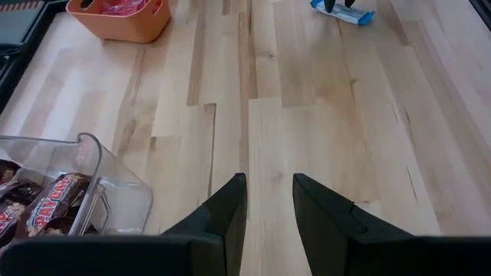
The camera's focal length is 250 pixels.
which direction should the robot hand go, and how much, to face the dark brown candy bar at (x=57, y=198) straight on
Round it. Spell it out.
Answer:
Twenty-one centimetres to the left, nine centimetres down
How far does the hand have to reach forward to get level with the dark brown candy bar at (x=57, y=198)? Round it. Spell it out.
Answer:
Thirteen centimetres
